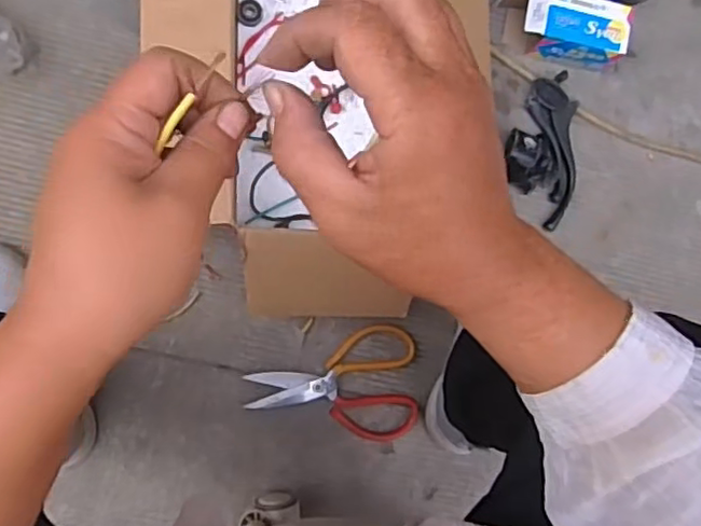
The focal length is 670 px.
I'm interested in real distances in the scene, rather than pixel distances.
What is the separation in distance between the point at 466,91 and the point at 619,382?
13.3 centimetres

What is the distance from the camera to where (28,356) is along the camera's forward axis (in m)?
0.236

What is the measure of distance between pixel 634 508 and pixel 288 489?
0.550 metres

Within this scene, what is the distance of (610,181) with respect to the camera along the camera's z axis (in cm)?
83.8

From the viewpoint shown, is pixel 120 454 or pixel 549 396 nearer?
pixel 549 396

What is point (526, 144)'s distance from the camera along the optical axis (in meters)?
0.793

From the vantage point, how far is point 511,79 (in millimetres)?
834

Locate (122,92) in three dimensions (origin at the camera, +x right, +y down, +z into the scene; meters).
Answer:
(-0.086, -0.065, 0.252)

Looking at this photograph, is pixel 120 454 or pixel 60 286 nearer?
pixel 60 286

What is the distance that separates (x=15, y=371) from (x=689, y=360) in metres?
0.266

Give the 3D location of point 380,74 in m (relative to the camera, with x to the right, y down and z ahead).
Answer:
(0.010, -0.063, 0.224)

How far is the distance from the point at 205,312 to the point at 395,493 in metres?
0.312

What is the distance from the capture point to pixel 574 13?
784mm

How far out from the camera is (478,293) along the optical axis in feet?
0.864

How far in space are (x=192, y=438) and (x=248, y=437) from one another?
0.064 meters

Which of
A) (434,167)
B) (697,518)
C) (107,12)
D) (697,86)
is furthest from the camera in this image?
(697,86)

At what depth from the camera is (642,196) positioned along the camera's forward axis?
2.767ft

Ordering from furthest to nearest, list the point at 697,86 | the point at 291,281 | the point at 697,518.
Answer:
1. the point at 697,86
2. the point at 291,281
3. the point at 697,518

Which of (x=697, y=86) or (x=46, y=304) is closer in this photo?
(x=46, y=304)

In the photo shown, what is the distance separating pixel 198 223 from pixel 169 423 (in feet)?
1.845

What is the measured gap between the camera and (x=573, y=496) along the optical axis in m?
0.296

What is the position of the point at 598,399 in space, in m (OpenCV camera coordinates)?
(0.101, 0.055, 0.271)

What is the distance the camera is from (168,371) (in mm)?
764
